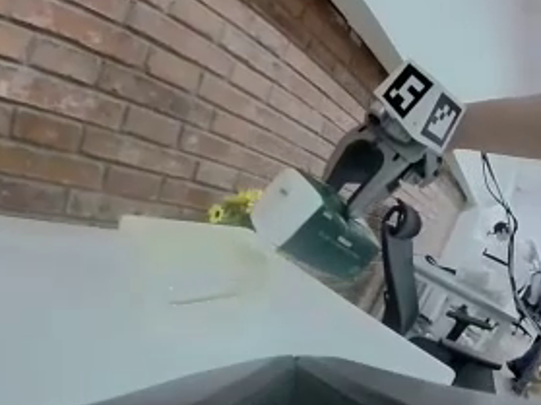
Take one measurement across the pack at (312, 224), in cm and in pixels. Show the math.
Physical span ≈ 16.4 cm
Edge pixels: (260, 192), (372, 262)
Apparent span = √((372 − 260)² + (262 − 192)²) = 132 px
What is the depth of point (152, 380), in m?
0.253
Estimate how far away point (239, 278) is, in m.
0.398
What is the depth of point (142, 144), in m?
0.517
